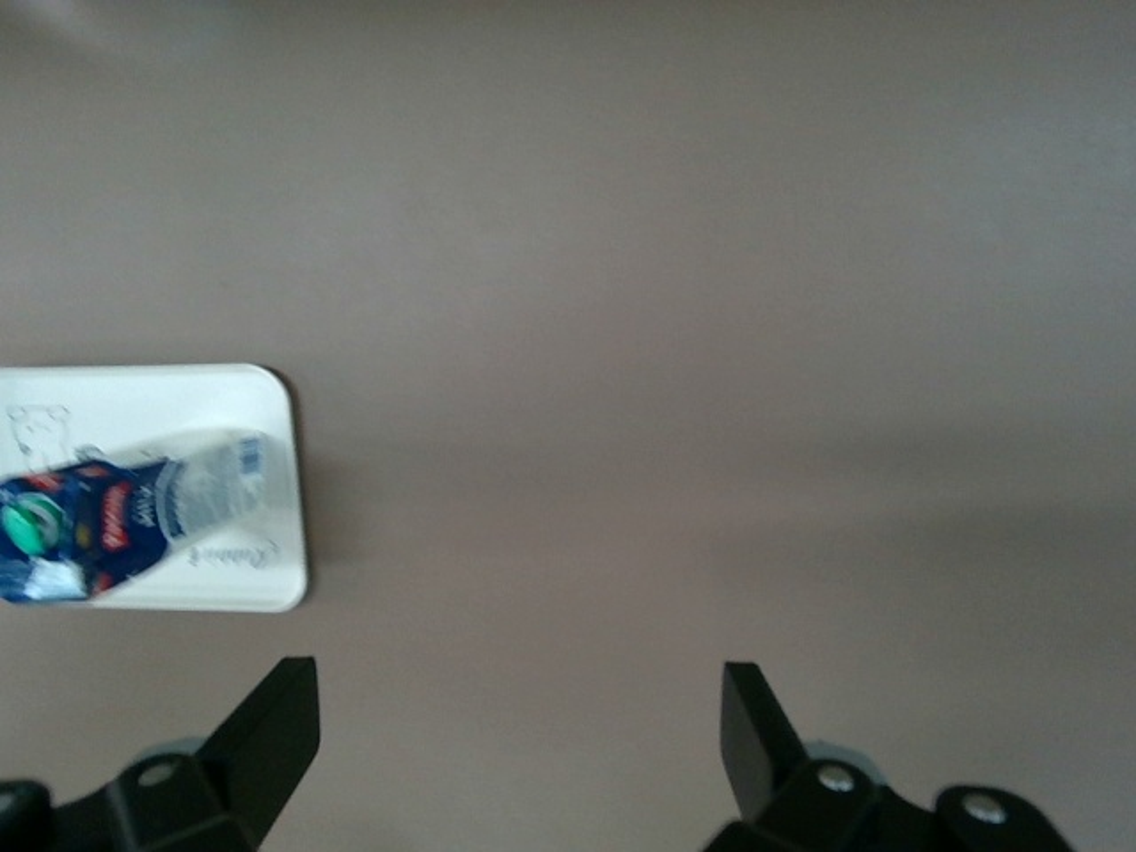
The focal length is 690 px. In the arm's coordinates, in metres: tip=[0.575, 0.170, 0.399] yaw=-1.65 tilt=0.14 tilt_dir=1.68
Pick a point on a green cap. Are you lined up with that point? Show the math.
Green cap: at (32, 519)
Where the gripper would land: (620, 432)
Error right in the picture ≈ -0.333 m
Error up in the picture ≈ -0.023 m
Picture right, in the arm's axes = (cos(yaw), sin(yaw)) = (cos(-1.65), sin(-1.65)) = (-0.079, -0.997)
Picture up, in the arm's axes = (-sin(yaw), cos(yaw)) = (0.997, -0.079)
Move = error right × picture right + error up × picture up = -0.333 × (-0.079, -0.997) + (-0.023) × (0.997, -0.079) = (0.003, 0.334) m
Goal = tip + move = (0.575, 0.170) + (0.003, 0.334) = (0.578, 0.504) m
Length of the move = √(0.003² + 0.334²) = 0.334 m
Lined up (within 0.02 m)? 0.334 ≥ 0.02, so no
